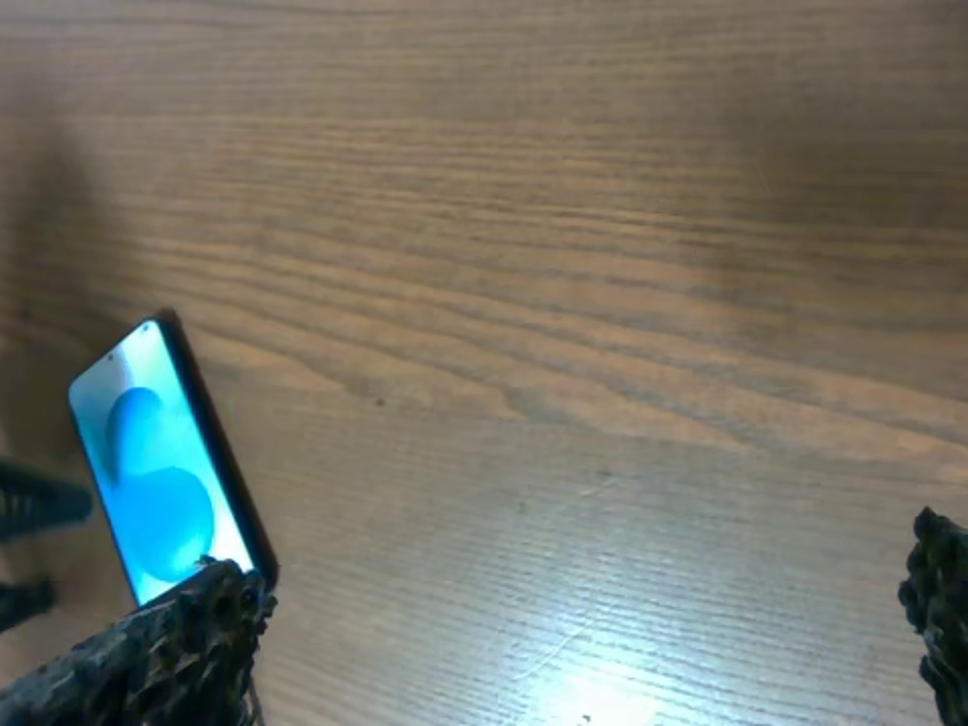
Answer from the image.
Lateral shift needed to align the end effector with the phone, in m? Use a full sentence.
The lateral shift required before the jaws line up with the phone is 0.195 m left.

How far past the fingertips, in the pointing direction, is the phone, in m? Use a full sentence.
For the fingertips to be even with the phone, the arm must advance 0.196 m.

